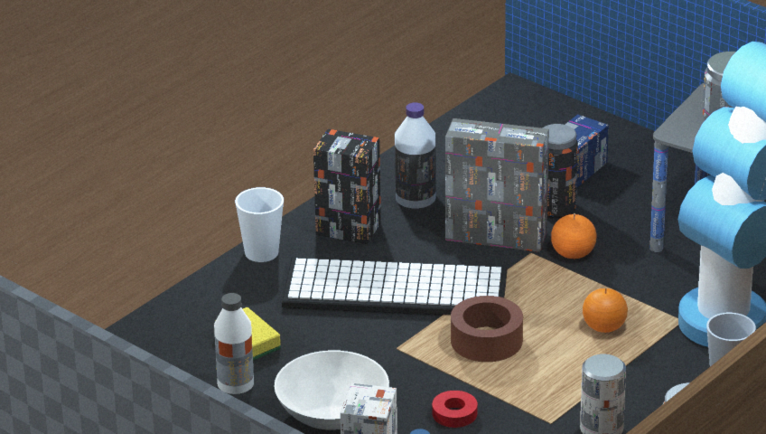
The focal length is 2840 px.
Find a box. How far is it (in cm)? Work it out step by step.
Position in the image: (496, 184)
Opposite edges: (494, 246), (497, 123)
Apparent size = √((497 − 494)² + (246 − 123)²) = 123 px
Actual size ≈ 21.5 cm
Depth = focal length × actual size / apparent size = 2840 × 21.5 / 123 = 496.4 cm
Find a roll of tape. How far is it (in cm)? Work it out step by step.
Position in the image: (452, 415)
Opposite edges: (433, 409), (476, 409)
Apparent size = 476 − 433 = 43 px
Actual size ≈ 6.6 cm
Depth = focal length × actual size / apparent size = 2840 × 6.6 / 43 = 435.9 cm
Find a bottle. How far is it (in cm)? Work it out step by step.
Position in the image: (233, 347)
Opposite edges: (215, 344), (251, 342)
Apparent size = √((251 − 215)² + (344 − 342)²) = 36 px
Actual size ≈ 5.6 cm
Depth = focal length × actual size / apparent size = 2840 × 5.6 / 36 = 441.8 cm
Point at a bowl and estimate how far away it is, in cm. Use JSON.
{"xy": [324, 385], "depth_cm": 442.0}
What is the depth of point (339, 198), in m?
4.737
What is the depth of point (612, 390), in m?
4.256
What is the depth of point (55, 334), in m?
4.082
